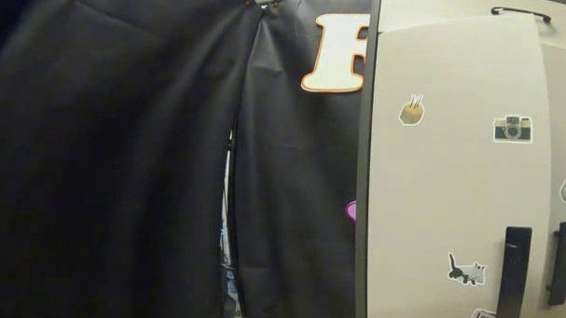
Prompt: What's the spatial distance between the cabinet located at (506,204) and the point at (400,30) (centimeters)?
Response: My estimate is 34.2 cm.

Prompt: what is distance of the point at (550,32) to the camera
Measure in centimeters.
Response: That's 30.8 cm.

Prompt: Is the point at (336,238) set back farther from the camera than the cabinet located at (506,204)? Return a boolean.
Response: true

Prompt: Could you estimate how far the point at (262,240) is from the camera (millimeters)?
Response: Around 809 mm.

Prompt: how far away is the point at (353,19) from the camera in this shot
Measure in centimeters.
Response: About 79.6 cm from the camera.

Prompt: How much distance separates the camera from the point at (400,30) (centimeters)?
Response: The point at (400,30) sits about 41.3 cm away.

